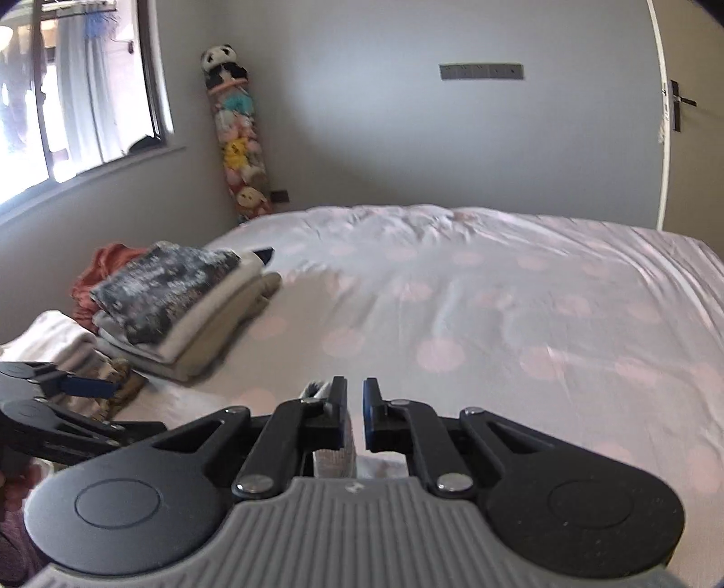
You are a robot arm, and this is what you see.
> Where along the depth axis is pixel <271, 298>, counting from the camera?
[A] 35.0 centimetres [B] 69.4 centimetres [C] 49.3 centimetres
B
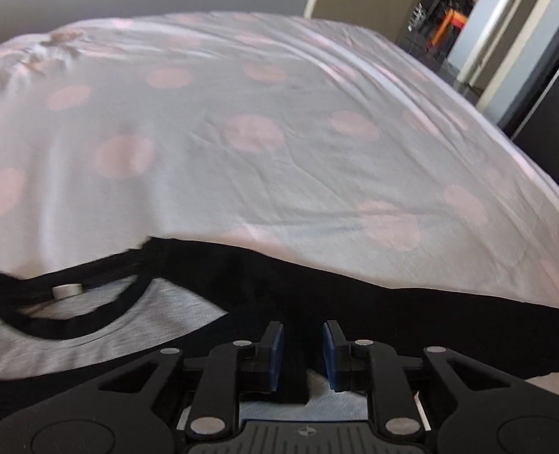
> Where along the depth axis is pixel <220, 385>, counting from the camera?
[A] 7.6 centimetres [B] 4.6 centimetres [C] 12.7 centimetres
A
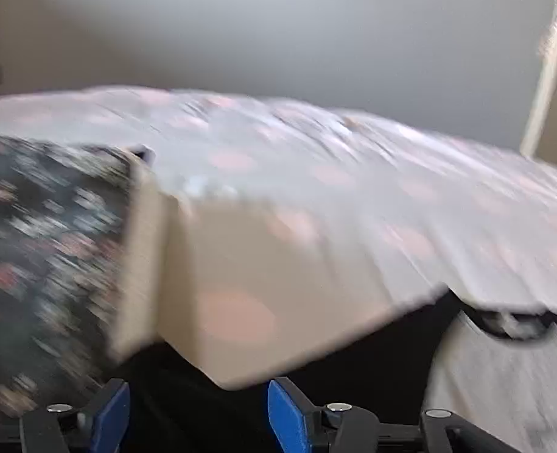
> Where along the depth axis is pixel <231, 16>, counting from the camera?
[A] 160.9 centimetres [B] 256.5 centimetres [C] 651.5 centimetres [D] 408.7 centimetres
A
